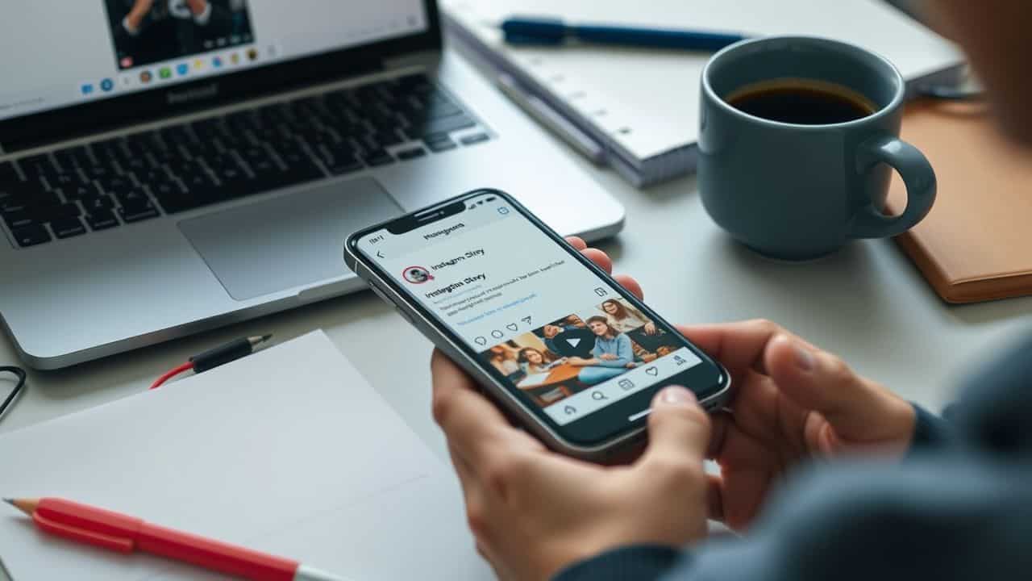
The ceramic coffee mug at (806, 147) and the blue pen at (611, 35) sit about 22.4 cm from each other.
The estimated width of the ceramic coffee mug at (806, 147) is 10.0 cm.
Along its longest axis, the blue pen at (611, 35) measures 13.0 cm.
